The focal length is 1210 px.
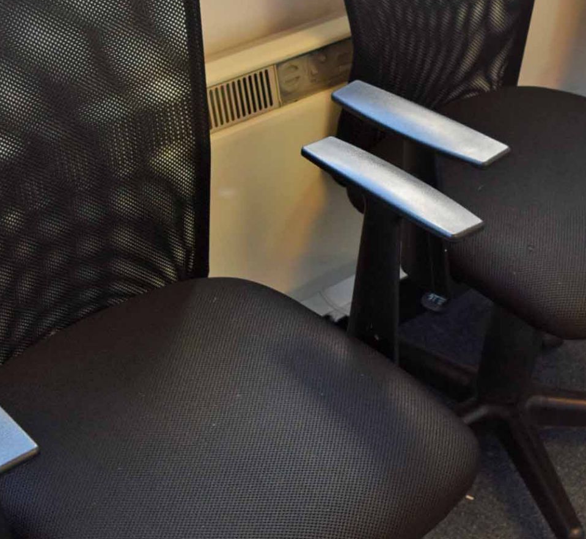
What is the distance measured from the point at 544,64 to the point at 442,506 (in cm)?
122

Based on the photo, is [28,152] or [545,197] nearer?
[28,152]

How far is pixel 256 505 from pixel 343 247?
88 cm

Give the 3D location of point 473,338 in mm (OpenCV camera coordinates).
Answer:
(331, 127, 2219)

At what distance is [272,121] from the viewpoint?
181 cm

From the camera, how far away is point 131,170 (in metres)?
1.45

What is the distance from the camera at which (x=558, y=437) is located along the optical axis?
2036 mm

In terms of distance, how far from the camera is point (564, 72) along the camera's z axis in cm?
235

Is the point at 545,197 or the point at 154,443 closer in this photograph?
the point at 154,443

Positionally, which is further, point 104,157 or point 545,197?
point 545,197

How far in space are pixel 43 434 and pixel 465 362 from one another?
985 mm

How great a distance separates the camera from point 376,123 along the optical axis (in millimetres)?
1536

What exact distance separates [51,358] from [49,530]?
9.8 inches

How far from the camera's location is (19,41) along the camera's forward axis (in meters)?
1.31

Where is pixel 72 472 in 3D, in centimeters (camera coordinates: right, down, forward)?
(-23, 21, 130)

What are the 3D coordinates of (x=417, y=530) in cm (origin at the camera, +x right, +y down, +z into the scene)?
(13, 28, 129)

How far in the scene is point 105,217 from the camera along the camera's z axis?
1.45m

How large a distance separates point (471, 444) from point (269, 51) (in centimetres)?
70

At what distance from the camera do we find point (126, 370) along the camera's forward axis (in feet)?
4.64

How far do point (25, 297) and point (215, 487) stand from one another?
34 cm

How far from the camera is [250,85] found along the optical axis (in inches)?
69.9
